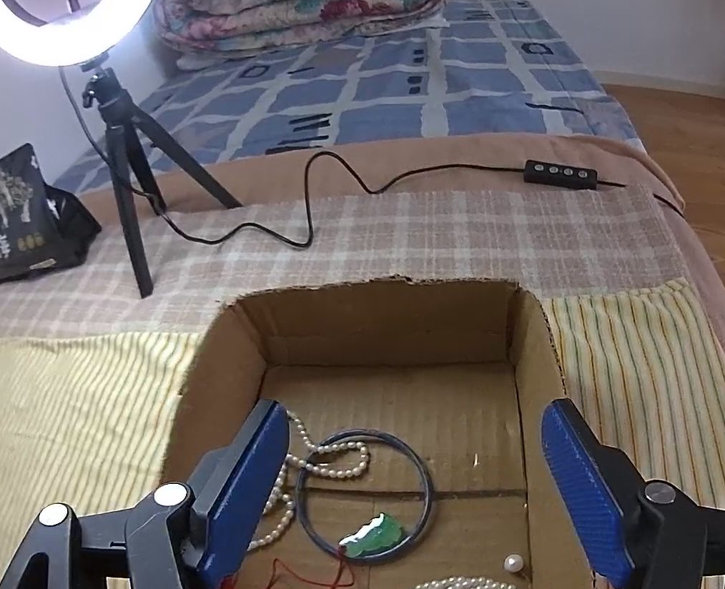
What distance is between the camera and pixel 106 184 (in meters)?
0.59

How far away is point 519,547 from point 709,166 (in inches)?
46.11

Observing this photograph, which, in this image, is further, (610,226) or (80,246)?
(80,246)

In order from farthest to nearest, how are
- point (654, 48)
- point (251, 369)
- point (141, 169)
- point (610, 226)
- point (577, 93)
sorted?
point (654, 48) → point (577, 93) → point (141, 169) → point (610, 226) → point (251, 369)

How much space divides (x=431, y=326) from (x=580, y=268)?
0.14m

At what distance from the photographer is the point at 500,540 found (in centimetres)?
17.7

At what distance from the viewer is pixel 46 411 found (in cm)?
28.8

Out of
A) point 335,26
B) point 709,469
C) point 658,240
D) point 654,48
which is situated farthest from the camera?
point 654,48

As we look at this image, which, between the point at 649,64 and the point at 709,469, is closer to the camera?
the point at 709,469

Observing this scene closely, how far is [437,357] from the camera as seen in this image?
0.801ft

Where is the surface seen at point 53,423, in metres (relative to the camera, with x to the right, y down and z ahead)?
(-0.251, 0.102, 0.279)

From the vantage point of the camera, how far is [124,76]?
2.847ft

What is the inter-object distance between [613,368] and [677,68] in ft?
5.18

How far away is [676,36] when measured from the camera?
3.417 ft

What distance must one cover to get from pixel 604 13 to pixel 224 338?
1538mm

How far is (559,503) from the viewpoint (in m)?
0.15

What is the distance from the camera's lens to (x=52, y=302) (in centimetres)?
38.8

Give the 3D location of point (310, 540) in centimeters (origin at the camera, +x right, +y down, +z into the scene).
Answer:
(-2.9, 12.3, 19.6)

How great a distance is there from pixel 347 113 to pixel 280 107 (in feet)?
0.45

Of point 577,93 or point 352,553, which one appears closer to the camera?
point 352,553

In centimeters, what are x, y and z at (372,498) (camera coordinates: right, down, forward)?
(0.3, 10.2, 20.5)

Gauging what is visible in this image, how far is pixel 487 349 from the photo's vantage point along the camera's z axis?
0.24 metres

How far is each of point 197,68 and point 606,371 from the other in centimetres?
112.9
